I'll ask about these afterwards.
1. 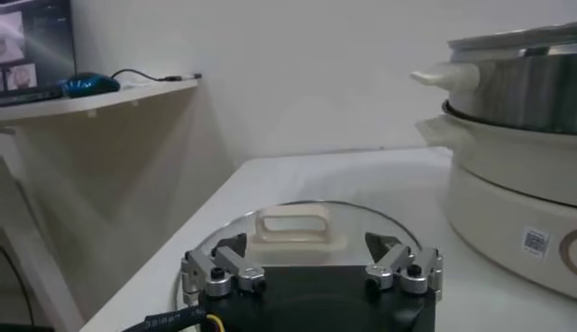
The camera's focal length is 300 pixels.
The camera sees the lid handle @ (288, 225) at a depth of 13.4 inches.
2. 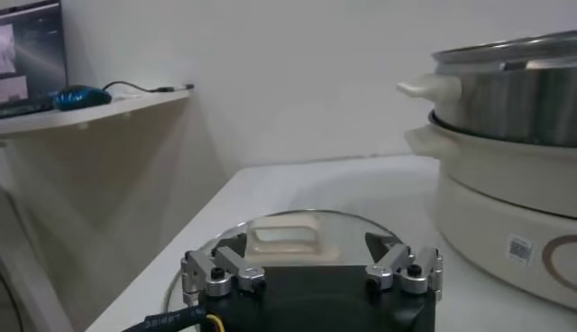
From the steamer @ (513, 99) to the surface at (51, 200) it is 45.0 inches.
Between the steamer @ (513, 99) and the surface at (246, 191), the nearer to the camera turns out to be the steamer @ (513, 99).
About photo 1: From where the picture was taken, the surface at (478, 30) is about 22.3 inches away.
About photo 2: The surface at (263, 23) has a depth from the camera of 25.3 inches.
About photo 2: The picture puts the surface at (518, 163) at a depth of 9.5 inches.
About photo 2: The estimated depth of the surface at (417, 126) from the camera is 25.6 inches.
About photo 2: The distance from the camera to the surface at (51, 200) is 35.5 inches.
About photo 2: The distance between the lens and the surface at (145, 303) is 13.3 inches.
